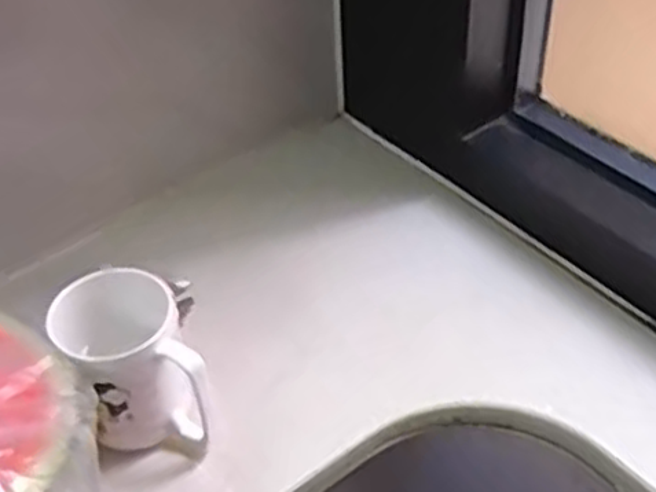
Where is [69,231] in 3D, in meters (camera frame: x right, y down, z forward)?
(-0.209, -0.012, 0.712)

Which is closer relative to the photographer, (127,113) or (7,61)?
(7,61)

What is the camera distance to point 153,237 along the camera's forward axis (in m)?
0.70

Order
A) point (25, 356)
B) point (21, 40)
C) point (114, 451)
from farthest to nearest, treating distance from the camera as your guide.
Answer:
point (21, 40), point (114, 451), point (25, 356)

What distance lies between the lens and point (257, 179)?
76.2 cm

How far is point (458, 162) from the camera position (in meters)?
0.71

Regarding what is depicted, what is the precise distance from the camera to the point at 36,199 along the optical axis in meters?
0.69

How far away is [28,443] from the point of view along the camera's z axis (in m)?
0.43

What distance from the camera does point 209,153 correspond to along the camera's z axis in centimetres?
76.5

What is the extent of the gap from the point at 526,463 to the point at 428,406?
102 mm

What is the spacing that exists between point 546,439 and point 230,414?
0.684 ft

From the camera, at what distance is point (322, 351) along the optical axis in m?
0.63

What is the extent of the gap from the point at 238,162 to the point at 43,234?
17.6cm

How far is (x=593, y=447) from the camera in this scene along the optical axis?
0.55 m

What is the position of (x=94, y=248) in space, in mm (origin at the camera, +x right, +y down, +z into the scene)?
(-182, 2, 688)

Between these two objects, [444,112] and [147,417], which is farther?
[444,112]

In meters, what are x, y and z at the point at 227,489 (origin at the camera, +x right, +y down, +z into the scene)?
(-0.062, 0.151, 0.546)

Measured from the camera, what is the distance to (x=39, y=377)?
1.560 ft

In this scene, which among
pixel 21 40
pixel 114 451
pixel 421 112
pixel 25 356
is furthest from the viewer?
pixel 421 112

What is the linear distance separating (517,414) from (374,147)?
30.9 cm

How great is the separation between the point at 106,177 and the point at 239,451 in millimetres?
272

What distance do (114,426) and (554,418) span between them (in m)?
0.28
